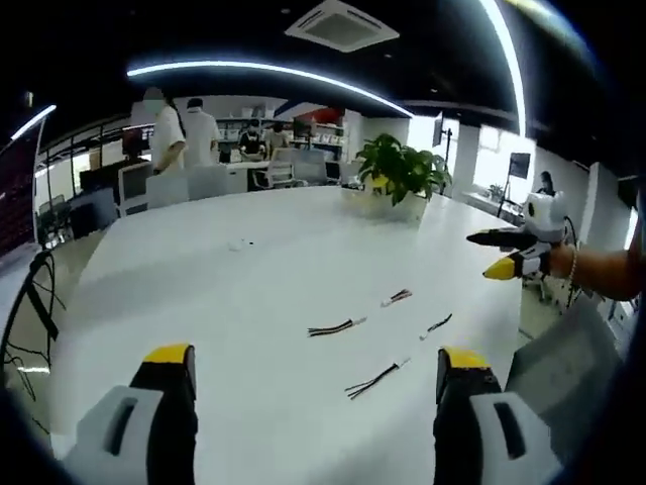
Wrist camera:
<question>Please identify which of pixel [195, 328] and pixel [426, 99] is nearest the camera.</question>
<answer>pixel [195, 328]</answer>
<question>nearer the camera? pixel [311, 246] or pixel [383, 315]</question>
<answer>pixel [383, 315]</answer>
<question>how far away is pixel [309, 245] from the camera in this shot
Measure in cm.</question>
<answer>52.9 centimeters</answer>
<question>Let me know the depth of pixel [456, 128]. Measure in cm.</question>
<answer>386.6 centimeters</answer>
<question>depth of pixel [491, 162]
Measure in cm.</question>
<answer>333.6 centimeters</answer>
